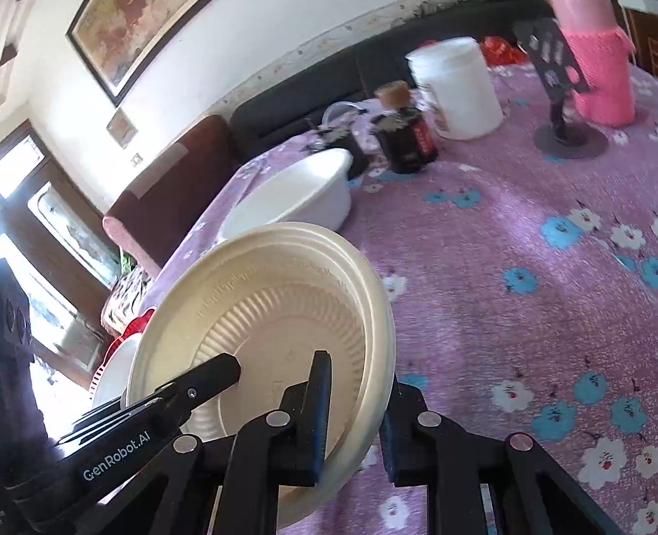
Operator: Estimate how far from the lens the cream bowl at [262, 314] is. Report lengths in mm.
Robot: 170 mm
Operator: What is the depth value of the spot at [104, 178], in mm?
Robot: 2369 mm
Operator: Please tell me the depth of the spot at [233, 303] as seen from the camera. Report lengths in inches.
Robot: 6.9 in
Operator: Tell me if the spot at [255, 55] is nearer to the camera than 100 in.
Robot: yes
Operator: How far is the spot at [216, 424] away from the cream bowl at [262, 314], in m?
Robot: 0.071 m
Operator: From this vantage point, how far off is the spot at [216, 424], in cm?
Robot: 14.9 cm
